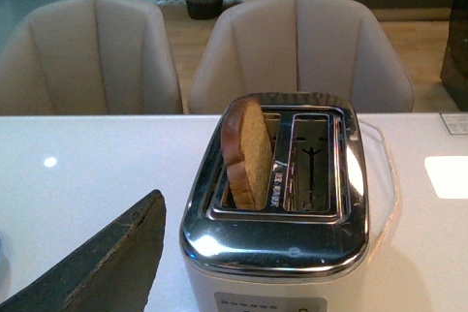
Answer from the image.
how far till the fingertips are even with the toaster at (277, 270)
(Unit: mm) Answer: 104 mm
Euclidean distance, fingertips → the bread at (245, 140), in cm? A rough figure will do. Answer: 26 cm
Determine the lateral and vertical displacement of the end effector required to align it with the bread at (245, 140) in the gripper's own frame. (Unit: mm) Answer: 51 mm left; 123 mm down
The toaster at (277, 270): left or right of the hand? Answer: left
